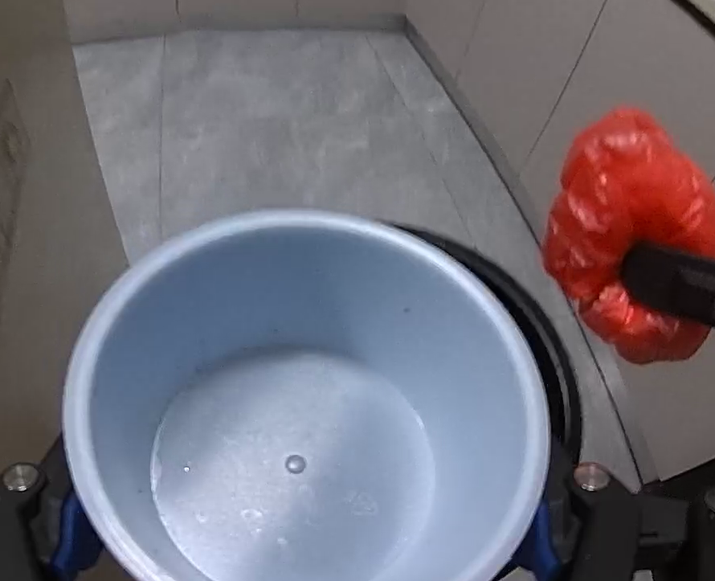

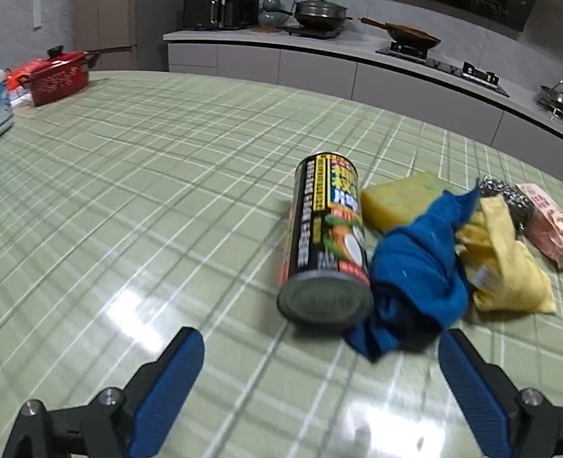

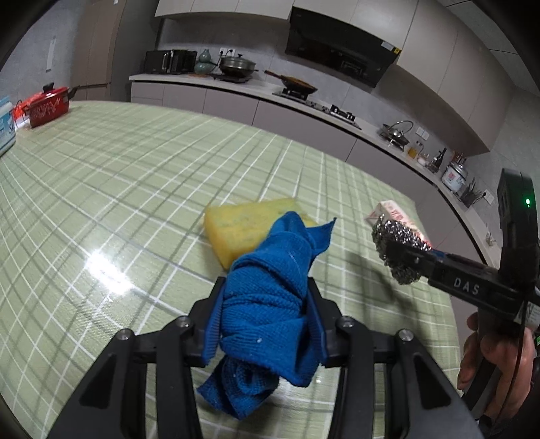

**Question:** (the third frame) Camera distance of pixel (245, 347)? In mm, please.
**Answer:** 69 millimeters.

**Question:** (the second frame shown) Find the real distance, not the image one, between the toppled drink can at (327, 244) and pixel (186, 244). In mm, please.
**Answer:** 116 millimeters.

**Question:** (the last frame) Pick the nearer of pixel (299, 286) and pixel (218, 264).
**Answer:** Pixel (299, 286).

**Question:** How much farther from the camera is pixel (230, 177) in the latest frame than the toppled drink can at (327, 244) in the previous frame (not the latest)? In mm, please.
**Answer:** 96 millimeters.

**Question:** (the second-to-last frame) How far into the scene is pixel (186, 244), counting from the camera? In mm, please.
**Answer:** 230 millimeters.

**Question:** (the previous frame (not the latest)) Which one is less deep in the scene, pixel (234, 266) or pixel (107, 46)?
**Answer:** Pixel (234, 266).

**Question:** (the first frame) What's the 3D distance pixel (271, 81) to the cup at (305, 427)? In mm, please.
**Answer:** 1533 millimeters.

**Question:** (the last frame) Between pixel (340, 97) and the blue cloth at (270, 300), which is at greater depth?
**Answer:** Pixel (340, 97).

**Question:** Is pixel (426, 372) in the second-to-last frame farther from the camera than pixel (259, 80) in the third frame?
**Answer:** Nope.

